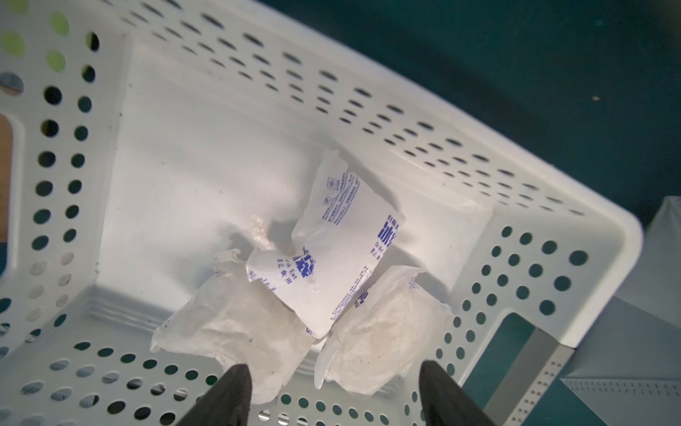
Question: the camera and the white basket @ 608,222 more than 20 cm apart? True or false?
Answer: False.

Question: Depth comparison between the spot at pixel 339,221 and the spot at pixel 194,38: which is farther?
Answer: spot at pixel 339,221

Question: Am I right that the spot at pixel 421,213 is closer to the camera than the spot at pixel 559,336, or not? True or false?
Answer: False.

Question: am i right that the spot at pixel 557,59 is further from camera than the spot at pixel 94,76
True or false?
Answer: True.

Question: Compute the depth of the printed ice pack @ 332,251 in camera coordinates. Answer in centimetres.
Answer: 14.9

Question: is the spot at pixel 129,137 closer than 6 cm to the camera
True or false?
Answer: False.

